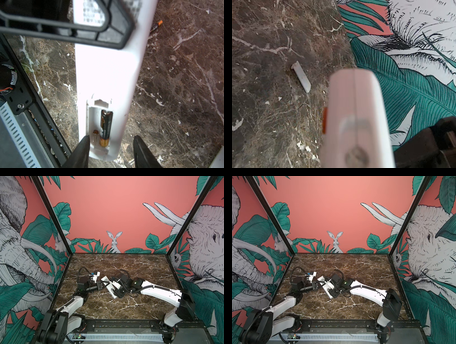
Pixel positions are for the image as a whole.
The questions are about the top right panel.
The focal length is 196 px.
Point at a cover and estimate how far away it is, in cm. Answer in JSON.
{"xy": [301, 81], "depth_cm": 38.0}
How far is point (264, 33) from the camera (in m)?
0.33
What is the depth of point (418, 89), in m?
0.78
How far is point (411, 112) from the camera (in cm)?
79.4
